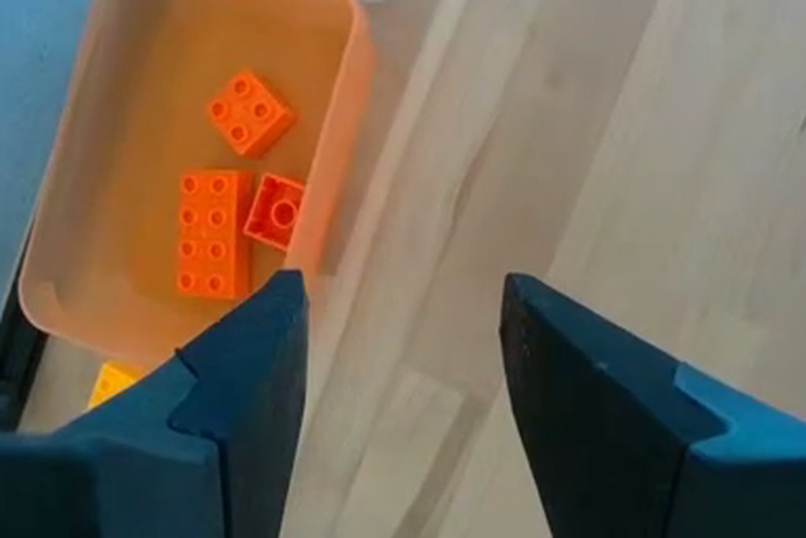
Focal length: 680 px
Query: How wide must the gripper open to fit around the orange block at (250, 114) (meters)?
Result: ~0.038 meters.
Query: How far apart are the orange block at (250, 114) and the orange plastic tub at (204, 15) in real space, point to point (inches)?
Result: ~2.5 inches.
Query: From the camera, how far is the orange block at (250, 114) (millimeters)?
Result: ~341 millimeters.
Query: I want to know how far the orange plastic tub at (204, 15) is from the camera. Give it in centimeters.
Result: ~35.9 centimeters.
